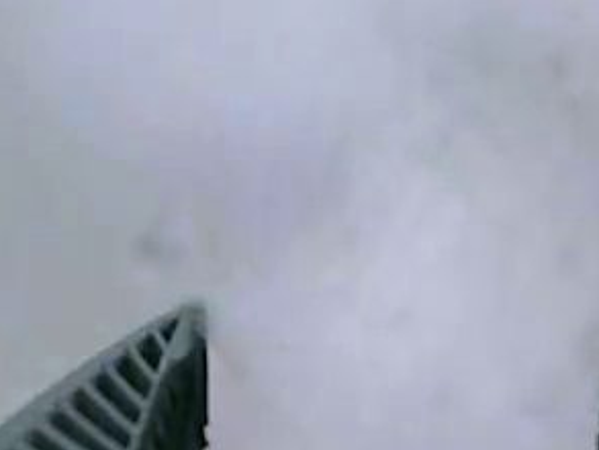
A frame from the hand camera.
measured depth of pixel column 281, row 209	20.1 centimeters
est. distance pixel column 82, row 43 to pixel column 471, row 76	9.0 centimeters
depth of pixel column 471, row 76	21.1 centimeters
